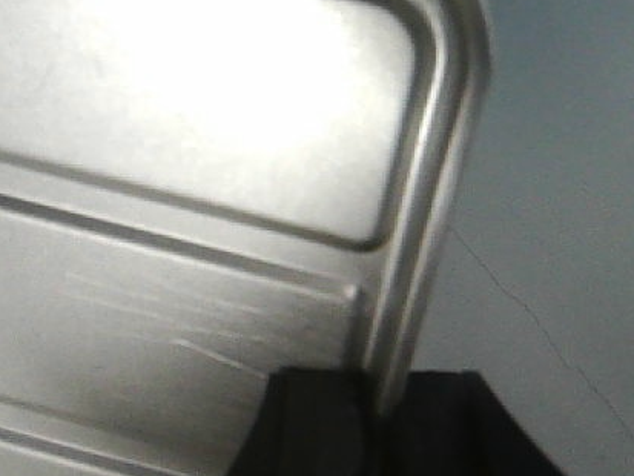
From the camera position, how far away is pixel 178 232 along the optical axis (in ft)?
0.387

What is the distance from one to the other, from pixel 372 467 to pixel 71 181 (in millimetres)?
63

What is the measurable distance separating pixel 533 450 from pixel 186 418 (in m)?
0.056

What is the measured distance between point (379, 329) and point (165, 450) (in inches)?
1.59

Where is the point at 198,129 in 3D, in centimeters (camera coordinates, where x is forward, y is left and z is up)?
(11.3, 1.7, 1.6)

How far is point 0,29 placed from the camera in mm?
115

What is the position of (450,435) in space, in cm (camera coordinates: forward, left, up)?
(9.5, -1.7, -2.5)

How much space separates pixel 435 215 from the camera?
0.109 meters

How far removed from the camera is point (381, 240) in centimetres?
11.3

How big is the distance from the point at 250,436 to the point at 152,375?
2.9cm

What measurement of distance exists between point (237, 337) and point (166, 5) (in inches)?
2.00

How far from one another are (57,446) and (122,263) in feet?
0.103

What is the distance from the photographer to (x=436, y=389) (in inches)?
4.11

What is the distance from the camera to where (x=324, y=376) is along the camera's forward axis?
0.107m

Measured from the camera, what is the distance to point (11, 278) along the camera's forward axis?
0.116 metres

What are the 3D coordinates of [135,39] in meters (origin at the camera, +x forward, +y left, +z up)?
(0.112, 0.026, 0.029)

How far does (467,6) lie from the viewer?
99mm

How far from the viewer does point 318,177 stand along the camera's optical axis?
0.112 m
